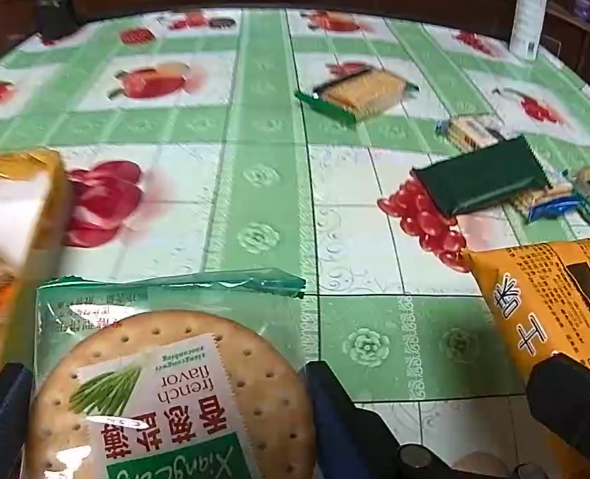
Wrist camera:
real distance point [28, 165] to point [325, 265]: 7.4 in
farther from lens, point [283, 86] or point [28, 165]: point [283, 86]
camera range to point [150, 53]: 17.5 in
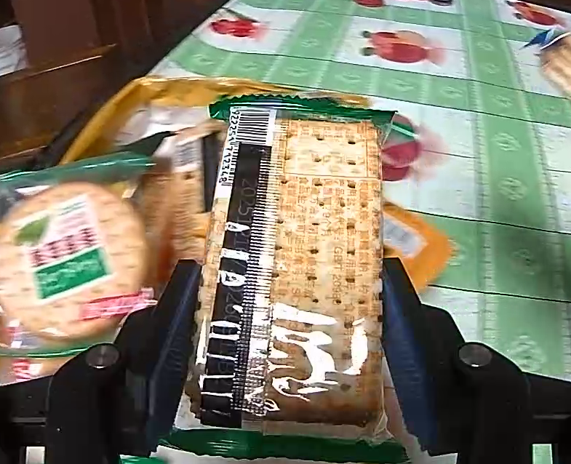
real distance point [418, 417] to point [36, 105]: 41.7 in
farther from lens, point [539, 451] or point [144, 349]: point [539, 451]
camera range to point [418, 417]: 3.1 in
